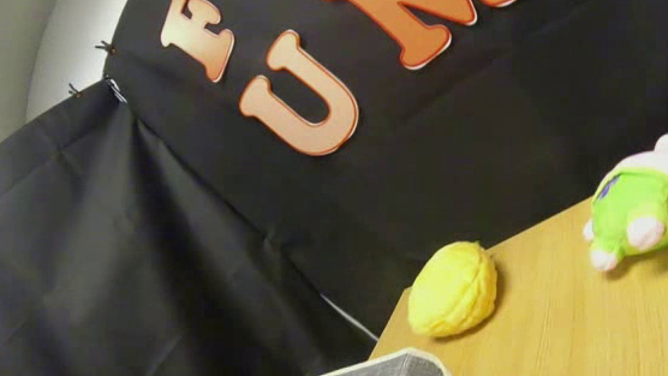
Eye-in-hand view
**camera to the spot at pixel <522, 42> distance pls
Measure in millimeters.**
~573 mm

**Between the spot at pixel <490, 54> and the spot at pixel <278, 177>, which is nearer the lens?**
the spot at pixel <490, 54>

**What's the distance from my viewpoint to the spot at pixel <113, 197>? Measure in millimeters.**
~1056 mm

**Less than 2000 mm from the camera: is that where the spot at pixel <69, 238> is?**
yes

